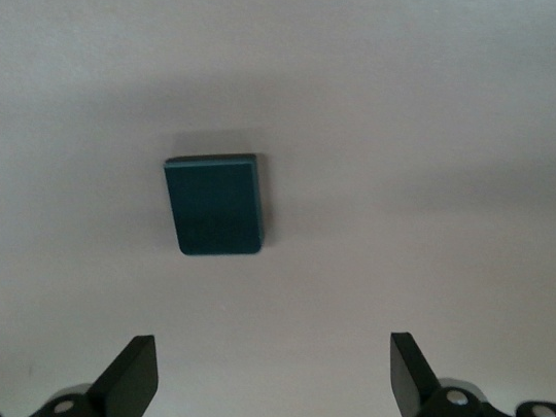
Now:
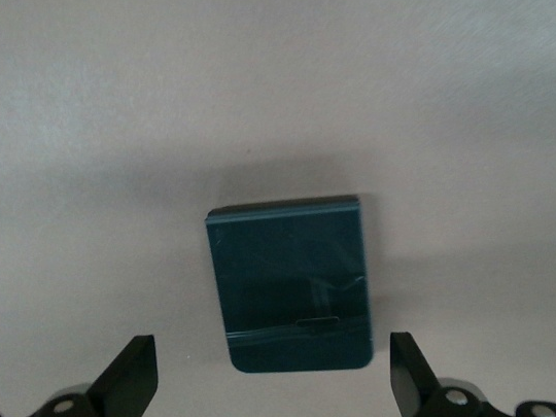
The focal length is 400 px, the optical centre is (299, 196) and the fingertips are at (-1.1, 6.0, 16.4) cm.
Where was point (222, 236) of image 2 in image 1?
[178, 178]
